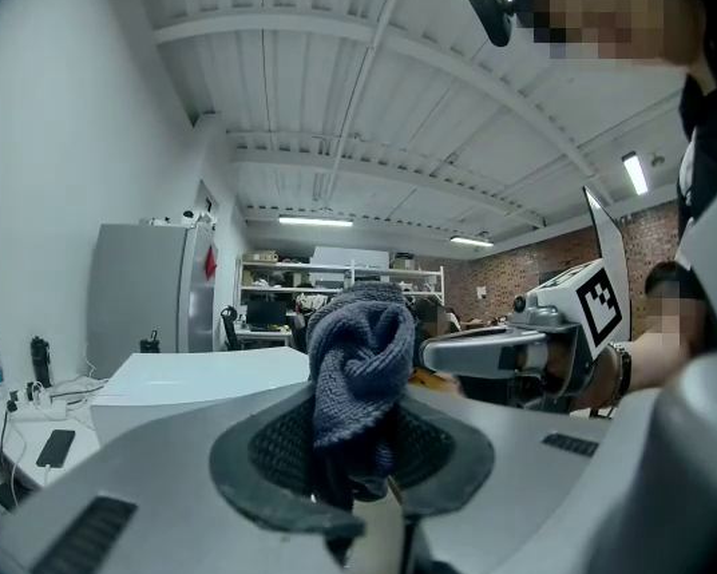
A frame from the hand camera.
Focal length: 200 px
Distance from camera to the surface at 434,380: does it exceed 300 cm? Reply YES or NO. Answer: NO
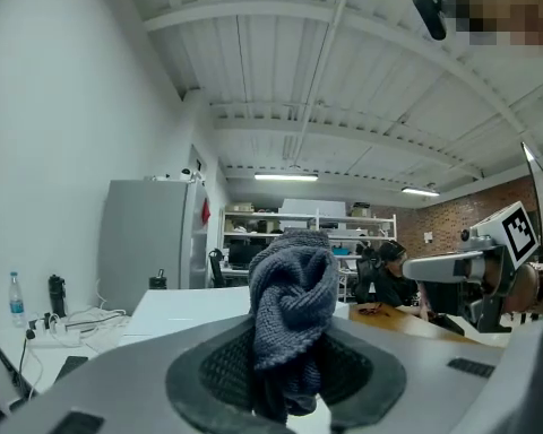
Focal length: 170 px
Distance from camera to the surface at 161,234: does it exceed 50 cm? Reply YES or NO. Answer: YES
